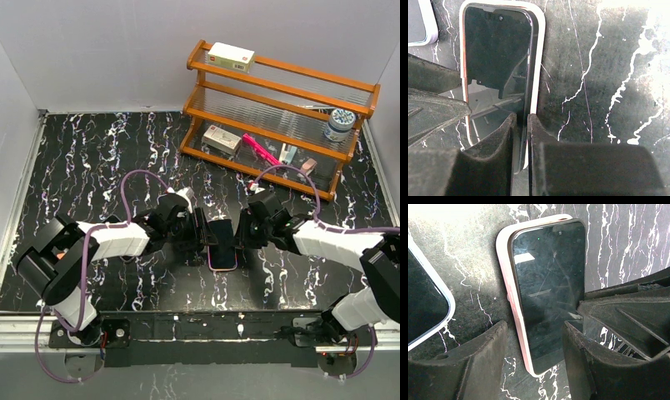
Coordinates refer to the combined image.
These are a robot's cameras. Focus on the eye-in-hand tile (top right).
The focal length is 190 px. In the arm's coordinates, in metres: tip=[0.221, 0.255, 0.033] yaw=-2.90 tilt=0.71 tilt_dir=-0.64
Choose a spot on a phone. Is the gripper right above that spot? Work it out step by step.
Phone: at (495, 46)
Spot straight below the gripper: (533, 108)
Gap right in the picture ~ -0.027 m
Gap up in the picture ~ 0.054 m
Picture right, in the arm's axes = (cos(yaw), sin(yaw)) = (cos(-2.90), sin(-2.90)) = (-0.971, -0.239)
Picture up, in the arm's axes = (-sin(yaw), cos(yaw)) = (0.239, -0.971)
Move = gap right * picture right + gap up * picture up = -0.027 * (-0.971, -0.239) + 0.054 * (0.239, -0.971) = (0.039, -0.046) m
Target = tip + move = (0.221, 0.255) + (0.039, -0.046) = (0.260, 0.209) m
Distance to move = sqrt(0.039**2 + (-0.046)**2) = 0.060 m
Lined up (within 0.02 m)? 0.060 >= 0.02, so no
